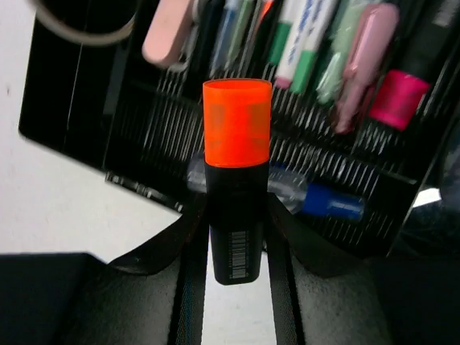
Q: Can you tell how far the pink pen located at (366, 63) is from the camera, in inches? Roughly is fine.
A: About 8in
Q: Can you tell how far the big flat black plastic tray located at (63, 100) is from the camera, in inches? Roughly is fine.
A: About 11in
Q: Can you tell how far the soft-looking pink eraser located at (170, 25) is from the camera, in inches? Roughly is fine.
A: About 9in
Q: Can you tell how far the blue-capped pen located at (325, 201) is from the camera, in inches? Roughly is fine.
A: About 9in
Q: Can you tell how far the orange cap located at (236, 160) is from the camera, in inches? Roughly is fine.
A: About 5in
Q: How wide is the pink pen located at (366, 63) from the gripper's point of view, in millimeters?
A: About 23mm
